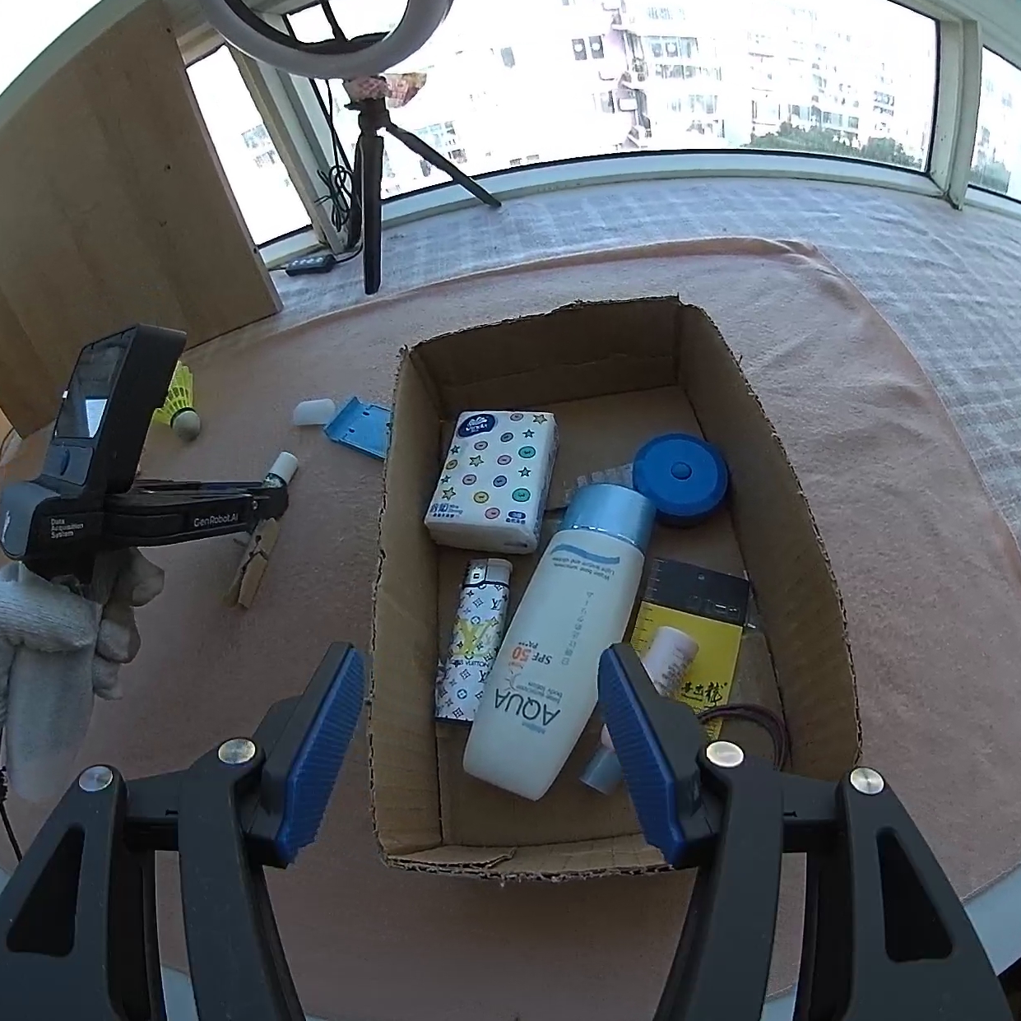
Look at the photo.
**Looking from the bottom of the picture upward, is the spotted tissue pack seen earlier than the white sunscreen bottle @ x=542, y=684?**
No.

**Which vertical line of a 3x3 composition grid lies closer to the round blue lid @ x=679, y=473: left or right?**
Right.

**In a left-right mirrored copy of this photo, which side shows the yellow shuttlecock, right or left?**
Right.

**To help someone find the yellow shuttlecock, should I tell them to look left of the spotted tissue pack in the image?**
Yes.

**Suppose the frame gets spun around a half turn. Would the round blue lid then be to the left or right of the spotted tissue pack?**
Left.

